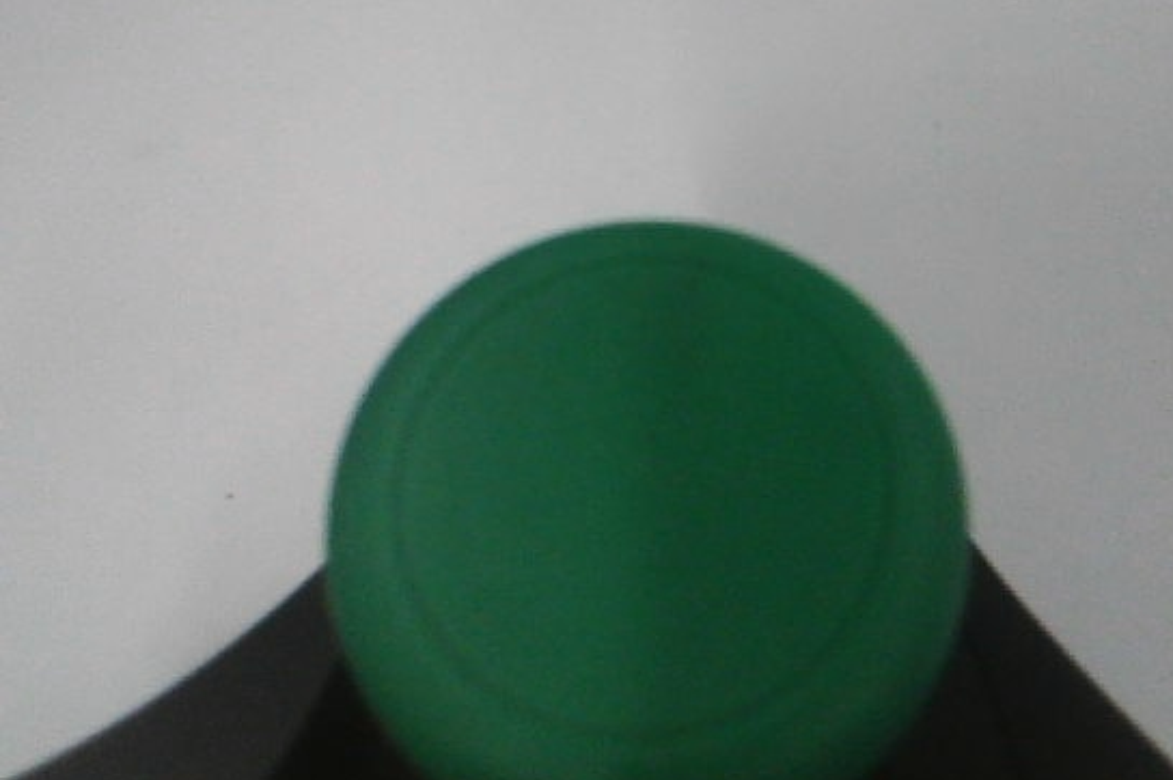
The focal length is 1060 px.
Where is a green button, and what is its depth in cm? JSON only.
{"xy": [650, 539], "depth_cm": 6.6}
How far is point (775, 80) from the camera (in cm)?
17.9
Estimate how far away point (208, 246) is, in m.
0.16
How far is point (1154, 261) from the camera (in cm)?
16.3
